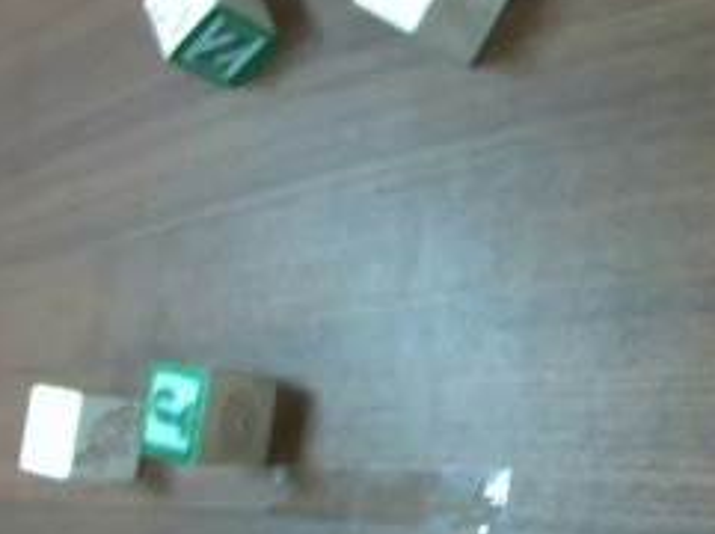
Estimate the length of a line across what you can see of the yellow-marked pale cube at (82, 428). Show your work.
Actual size ≈ 2.9 cm
Opposite edges: (78, 478), (85, 395)
Apparent size = √((85 − 78)² + (478 − 395)²) = 83 px
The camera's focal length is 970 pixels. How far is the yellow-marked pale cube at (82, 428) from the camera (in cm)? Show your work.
Depth = focal length × actual size / apparent size = 970 × 2.9 / 83 = 33.9 cm
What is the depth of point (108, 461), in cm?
34.2
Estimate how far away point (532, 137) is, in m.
0.283
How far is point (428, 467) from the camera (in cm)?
28.6
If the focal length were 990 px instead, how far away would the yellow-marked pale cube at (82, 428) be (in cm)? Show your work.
Depth = focal length × actual size / apparent size = 990 × 2.9 / 83 = 34.6 cm
